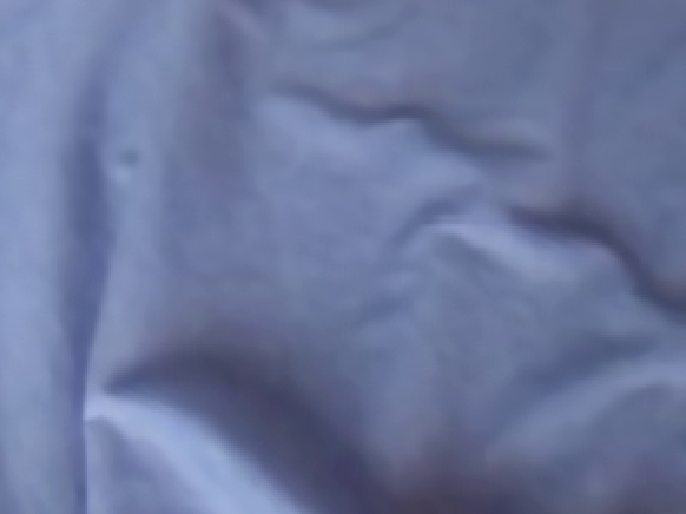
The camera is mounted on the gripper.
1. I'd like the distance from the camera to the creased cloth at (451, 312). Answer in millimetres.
approx. 233 mm
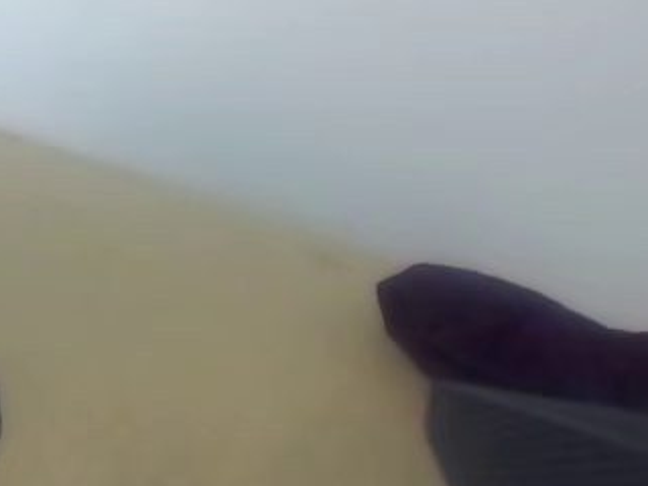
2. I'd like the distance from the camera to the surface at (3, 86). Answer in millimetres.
approx. 774 mm
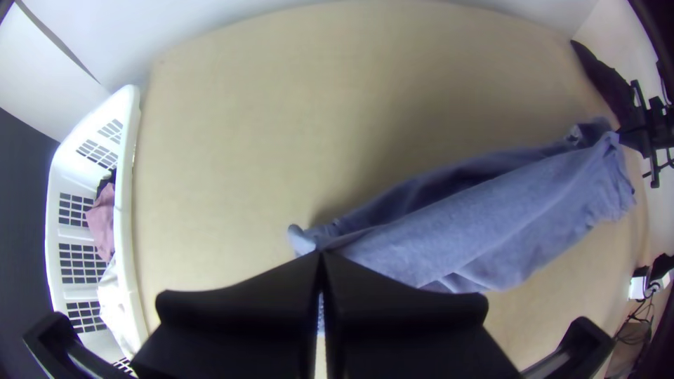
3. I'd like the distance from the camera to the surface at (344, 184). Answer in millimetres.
approx. 233 mm
